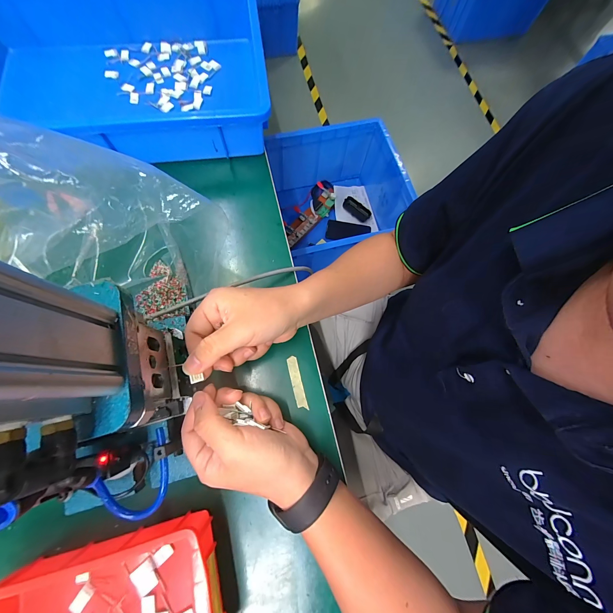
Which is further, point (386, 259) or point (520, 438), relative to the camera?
point (386, 259)

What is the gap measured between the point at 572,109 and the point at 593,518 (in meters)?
0.26

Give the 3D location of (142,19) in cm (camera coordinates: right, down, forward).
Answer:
(-26.9, -47.1, 43.5)

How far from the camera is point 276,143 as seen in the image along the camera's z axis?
2.664ft

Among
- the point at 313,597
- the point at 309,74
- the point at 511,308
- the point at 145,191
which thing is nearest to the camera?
the point at 511,308

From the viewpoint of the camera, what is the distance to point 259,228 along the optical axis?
38.1cm

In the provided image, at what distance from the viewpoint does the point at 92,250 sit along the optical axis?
34.6 centimetres

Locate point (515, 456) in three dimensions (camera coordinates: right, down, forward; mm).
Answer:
(148, 106, 188)

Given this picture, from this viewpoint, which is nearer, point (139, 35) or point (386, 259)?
point (386, 259)

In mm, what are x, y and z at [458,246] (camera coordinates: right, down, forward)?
(153, -61, 267)

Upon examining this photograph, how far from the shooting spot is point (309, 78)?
154.7 centimetres

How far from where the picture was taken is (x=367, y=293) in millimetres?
369

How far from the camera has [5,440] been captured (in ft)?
0.34

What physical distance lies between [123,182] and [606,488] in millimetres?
525

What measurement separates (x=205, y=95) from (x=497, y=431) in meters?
0.58

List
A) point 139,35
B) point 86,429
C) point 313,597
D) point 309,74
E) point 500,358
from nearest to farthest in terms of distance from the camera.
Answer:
point 86,429 → point 500,358 → point 313,597 → point 139,35 → point 309,74

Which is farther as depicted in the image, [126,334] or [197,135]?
[197,135]

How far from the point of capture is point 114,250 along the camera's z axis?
35.0cm

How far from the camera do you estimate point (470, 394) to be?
0.772ft

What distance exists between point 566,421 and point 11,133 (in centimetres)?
59.6

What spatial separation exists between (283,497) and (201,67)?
24.57 inches

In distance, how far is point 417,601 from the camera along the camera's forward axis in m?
0.22

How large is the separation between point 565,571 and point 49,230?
23.78 inches
